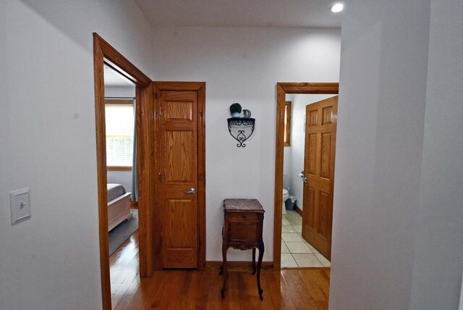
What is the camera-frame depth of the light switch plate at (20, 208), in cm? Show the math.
Edges: (19, 189), (20, 221)
Real size across the line of sight ≈ 12.9 cm
Size in pixels = √((20 − 19)² + (221 − 189)²) = 32 px
Focal length ≈ 190 px
Distance = focal length × real size ÷ size in pixels = 190 × 12.9 ÷ 32 = 76.6 cm
